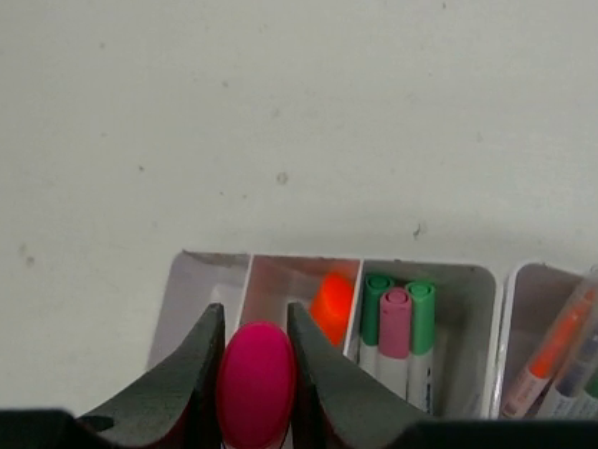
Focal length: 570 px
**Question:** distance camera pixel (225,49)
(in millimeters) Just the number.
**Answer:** 394

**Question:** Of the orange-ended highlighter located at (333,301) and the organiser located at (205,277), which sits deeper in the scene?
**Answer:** organiser

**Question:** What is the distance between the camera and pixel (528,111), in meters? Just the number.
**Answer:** 0.347

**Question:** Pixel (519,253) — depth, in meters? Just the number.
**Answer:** 0.323

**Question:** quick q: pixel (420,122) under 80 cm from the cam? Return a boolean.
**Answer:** True

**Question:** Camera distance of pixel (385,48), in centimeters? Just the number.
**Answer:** 37.4

